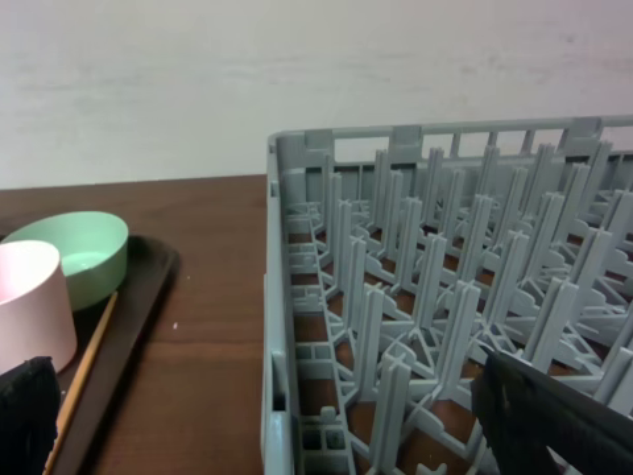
Prompt: For the next grasp on the mint green bowl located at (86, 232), shift left or shift right?
Response: left

Prompt: how much further does the gripper need to advance to be level with the mint green bowl
No need to be exact.
Response: 323 mm

